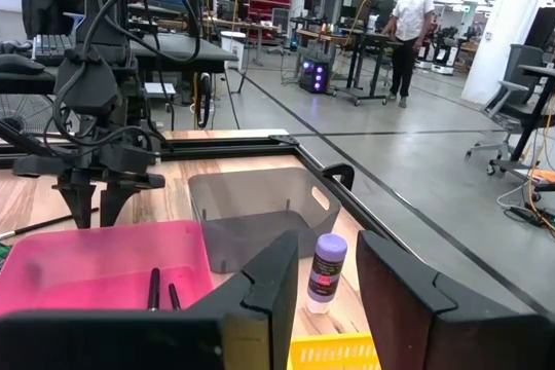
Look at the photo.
How far in front of the tool tip does the yellow tray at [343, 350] sit along the approach axis, ignoring sideways offset? Roughly is fine.
14cm.
hmm, the yellow tray... left of my hand or right?
Right.
In the direction the gripper is pointing, how far off is the purple bottle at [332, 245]? Roughly is fine.
22cm.
